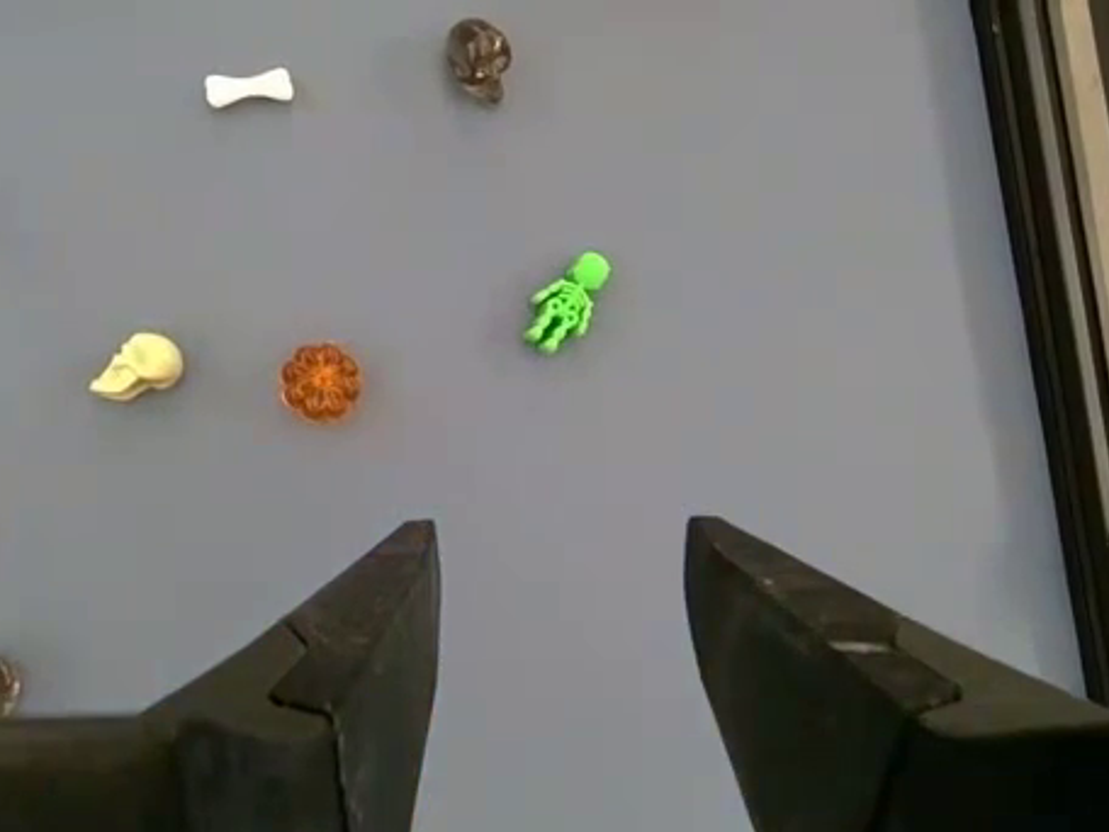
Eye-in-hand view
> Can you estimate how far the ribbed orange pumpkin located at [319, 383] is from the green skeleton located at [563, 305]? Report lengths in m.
roughly 0.078 m
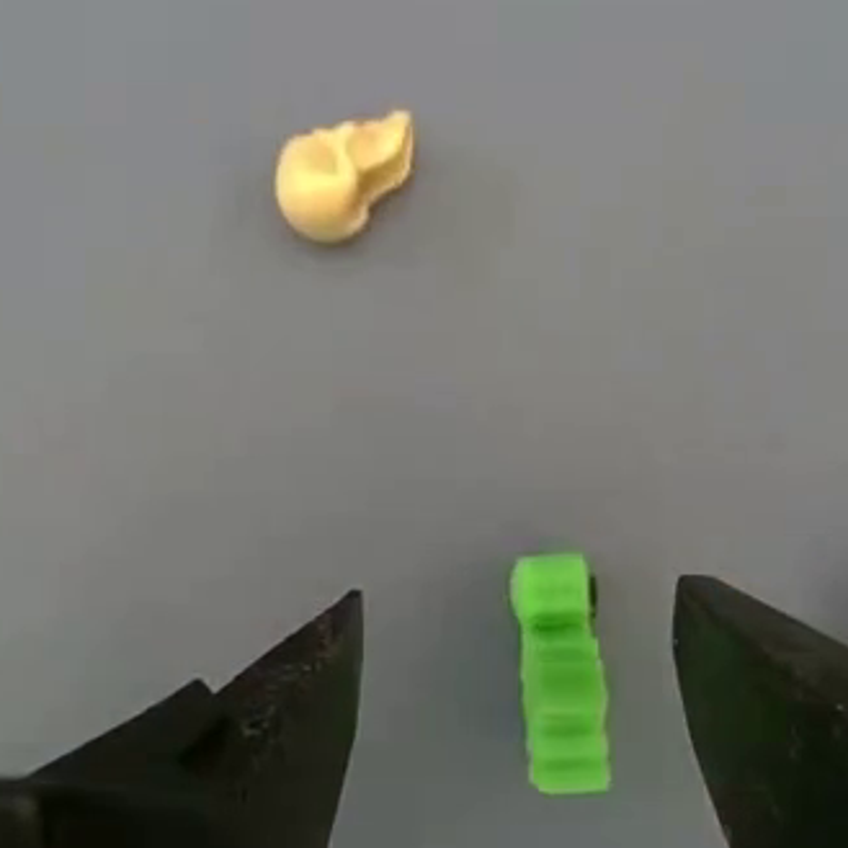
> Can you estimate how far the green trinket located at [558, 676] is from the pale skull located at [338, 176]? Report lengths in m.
roughly 0.079 m
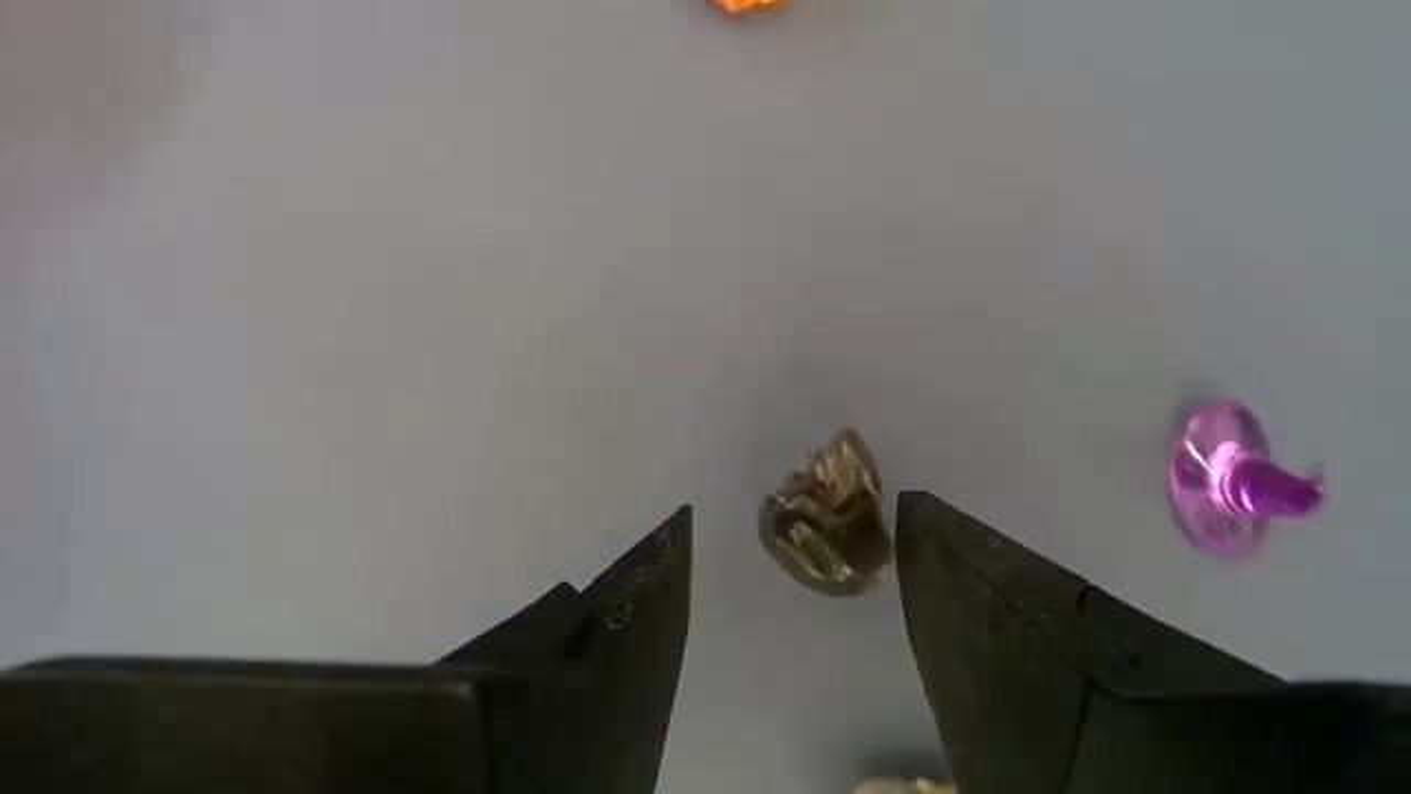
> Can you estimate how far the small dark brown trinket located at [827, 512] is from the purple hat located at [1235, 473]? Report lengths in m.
roughly 0.063 m
